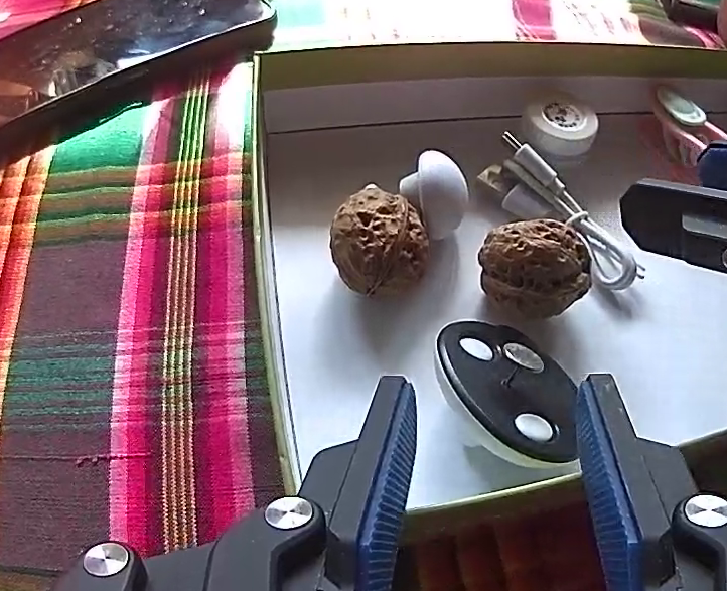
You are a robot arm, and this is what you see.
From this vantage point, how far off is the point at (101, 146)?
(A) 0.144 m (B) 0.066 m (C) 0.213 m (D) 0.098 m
(C) 0.213 m
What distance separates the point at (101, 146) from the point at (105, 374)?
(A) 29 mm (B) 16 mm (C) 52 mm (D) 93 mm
(D) 93 mm
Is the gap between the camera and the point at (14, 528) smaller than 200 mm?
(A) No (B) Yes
(B) Yes
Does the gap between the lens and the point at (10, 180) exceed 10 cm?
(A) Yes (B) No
(A) Yes
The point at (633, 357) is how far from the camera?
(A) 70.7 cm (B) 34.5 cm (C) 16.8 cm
(C) 16.8 cm
